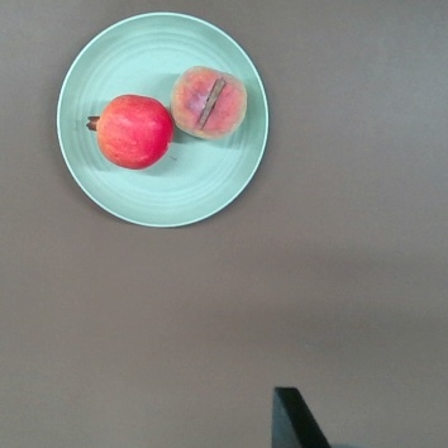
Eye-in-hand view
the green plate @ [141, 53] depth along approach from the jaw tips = 38.8 centimetres.
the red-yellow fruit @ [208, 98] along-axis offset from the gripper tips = 33.0 centimetres.
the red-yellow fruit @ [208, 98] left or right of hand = Right.
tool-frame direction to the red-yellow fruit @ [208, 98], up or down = Up.
